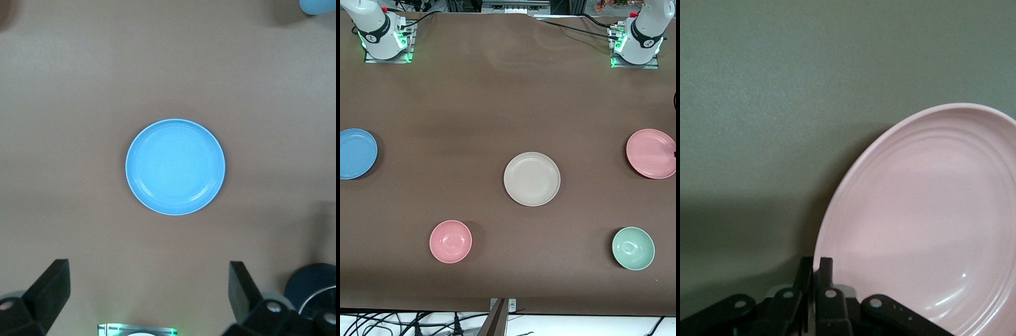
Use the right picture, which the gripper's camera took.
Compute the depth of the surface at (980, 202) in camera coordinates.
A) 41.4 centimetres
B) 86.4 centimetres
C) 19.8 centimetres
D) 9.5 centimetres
C
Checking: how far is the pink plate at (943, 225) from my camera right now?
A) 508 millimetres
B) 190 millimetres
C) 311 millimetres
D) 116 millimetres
B
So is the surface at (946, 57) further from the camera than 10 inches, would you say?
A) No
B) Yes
A
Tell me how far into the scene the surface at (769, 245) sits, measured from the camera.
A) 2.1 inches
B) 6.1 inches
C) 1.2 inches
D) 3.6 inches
B
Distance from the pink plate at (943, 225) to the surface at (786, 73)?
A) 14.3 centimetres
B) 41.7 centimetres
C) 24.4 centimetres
A
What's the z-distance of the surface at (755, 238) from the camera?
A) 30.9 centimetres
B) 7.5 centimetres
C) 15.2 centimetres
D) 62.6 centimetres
C
